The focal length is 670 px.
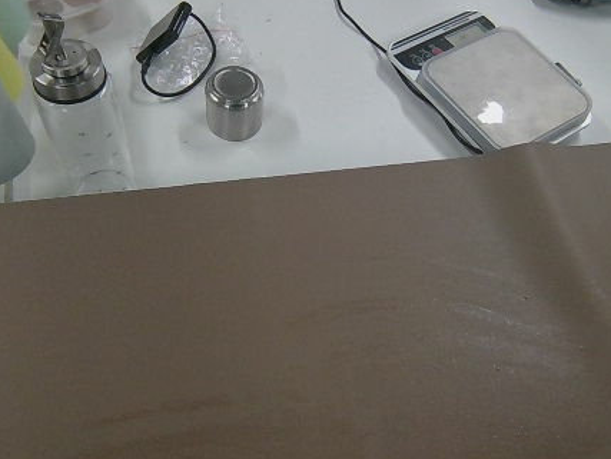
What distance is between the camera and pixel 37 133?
585 millimetres

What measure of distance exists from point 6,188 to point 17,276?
12.5cm

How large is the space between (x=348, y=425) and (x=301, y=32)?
0.49 metres

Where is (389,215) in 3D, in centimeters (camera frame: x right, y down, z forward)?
(6.6, -1.1, 52.0)

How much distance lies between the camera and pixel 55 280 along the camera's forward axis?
46.7cm

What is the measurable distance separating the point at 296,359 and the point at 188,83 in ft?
1.21

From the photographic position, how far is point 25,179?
0.60 meters

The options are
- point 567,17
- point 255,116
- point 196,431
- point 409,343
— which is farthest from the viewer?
point 567,17

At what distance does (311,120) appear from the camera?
699mm

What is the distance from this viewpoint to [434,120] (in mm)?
713

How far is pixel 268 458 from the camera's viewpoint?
0.42 meters

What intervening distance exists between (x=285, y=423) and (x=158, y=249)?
0.511ft

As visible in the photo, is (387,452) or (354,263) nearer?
(387,452)

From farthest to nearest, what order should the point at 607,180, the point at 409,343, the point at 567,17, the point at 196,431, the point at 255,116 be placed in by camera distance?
1. the point at 567,17
2. the point at 255,116
3. the point at 607,180
4. the point at 409,343
5. the point at 196,431

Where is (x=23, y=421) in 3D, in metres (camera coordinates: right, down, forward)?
(-0.173, 0.118, 0.417)

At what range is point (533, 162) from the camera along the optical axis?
0.55 metres

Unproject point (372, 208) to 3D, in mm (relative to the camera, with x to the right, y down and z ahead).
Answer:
(53, -17, 522)

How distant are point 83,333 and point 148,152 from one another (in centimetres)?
25.4

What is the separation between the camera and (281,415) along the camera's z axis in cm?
43.2

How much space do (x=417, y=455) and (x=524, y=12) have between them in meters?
0.61

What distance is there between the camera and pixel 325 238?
1.653 feet

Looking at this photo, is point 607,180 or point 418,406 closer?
point 418,406

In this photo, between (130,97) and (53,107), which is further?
(130,97)
